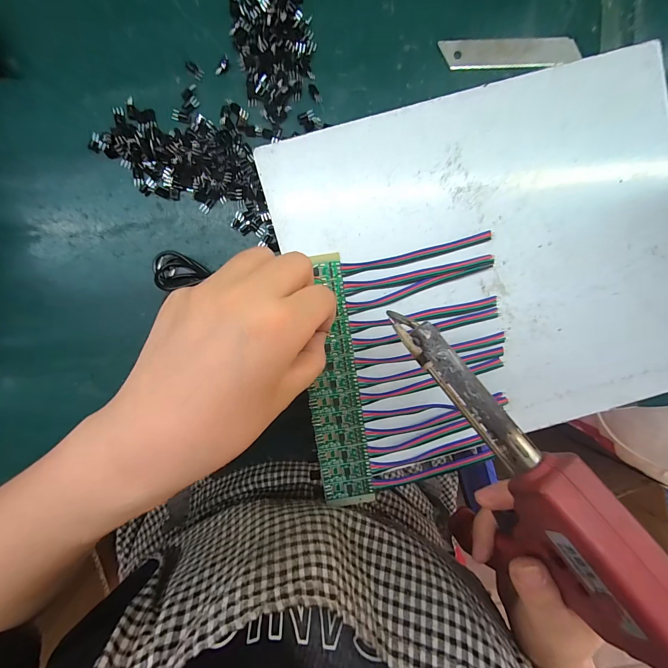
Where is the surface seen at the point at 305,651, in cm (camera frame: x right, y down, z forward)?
(-1.3, 14.6, 15.2)

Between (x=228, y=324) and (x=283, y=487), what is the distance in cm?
20.2

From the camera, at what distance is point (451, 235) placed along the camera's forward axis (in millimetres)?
206

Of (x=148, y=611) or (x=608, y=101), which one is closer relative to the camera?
(x=148, y=611)

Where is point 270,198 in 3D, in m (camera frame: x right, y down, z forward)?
(-0.039, -0.082, 0.200)

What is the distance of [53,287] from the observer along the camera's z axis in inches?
9.07

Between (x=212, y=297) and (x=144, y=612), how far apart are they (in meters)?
0.159

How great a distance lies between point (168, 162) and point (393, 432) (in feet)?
0.768

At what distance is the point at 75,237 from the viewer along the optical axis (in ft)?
0.741

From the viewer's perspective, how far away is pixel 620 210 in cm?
20.8

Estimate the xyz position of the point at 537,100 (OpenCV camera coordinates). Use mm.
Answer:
(123, -141, 199)

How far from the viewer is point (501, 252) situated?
21.0 centimetres

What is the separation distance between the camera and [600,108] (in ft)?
0.661

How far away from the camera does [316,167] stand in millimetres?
199

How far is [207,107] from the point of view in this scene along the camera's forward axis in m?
0.222

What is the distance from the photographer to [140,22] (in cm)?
21.4

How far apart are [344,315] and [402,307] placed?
0.125 feet

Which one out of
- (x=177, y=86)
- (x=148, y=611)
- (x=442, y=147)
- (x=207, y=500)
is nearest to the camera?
(x=148, y=611)

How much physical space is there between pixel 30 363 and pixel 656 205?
439mm

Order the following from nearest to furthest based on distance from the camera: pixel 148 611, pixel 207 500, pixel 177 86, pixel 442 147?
1. pixel 148 611
2. pixel 442 147
3. pixel 177 86
4. pixel 207 500

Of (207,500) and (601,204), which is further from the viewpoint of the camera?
(207,500)

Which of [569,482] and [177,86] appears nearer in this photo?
[569,482]

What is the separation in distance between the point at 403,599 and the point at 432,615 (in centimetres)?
1.6
